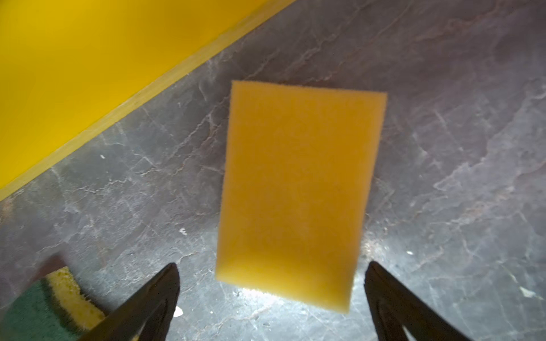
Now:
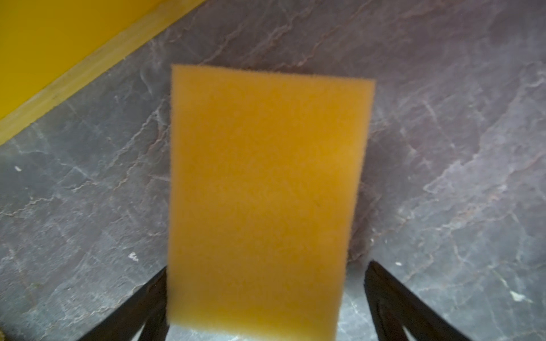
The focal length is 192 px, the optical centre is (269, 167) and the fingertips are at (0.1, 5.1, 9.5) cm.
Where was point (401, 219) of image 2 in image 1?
[413, 212]
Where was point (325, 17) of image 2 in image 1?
[349, 41]
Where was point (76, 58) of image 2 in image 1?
[156, 74]
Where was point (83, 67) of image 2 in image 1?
[160, 81]
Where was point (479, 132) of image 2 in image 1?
[486, 138]
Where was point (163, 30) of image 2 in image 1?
[218, 52]
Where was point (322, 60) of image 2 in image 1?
[345, 75]
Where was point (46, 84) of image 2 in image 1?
[133, 93]
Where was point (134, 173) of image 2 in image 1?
[188, 163]
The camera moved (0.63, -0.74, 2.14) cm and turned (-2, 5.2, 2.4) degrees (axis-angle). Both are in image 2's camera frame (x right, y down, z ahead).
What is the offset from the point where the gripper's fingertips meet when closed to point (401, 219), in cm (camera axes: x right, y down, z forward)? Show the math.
In image 1: (413, 212)
Lens distortion: small
Corrected for the turn = (413, 212) rotated by (2, -5.2, -2.4) degrees = (388, 197)
Parallax in y = 197 - 219 = -22 px
Pixels from centre = 197 - 167 = 30 px
Depth = (focal length × move down - pixels from centre × move ahead) / parallax = (192 × (-0.74) - 30 × 2.14) / (-22) = (-142.08 - 64.2) / (-22) = -206.28 / (-22) = 9.4 cm
Right of the camera ≈ 6.5 cm
Down from the camera ≈ 2.4 cm
Offset = (right, down, depth) - fingertips = (6.5, 2.4, 9.4) - (0.1, 5.1, 9.5) = (6.4, -2.7, -0.1) cm
Between the fingers? no
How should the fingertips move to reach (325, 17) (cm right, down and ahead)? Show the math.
In image 1: (349, 41)
Lens distortion: small
Corrected for the turn = (349, 41) rotated by (2, -5.2, -2.4) degrees = (326, 33)
Parallax in y = 33 - 17 = 16 px
Pixels from centre = 33 - 167 = -134 px
Depth = (focal length × move down - pixels from centre × move ahead) / parallax = (192 × (-0.74) - (-134) × 2.14) / 16 = (-142.08 - (-286.76)) / 16 = 144.68 / 16 = 9.0 cm
Right of the camera ≈ 2.7 cm
Down from the camera ≈ -6.6 cm
Offset = (right, down, depth) - fingertips = (2.7, -6.6, 9.0) - (0.1, 5.1, 9.5) = (2.6, -11.7, -0.5) cm
Between the fingers? no
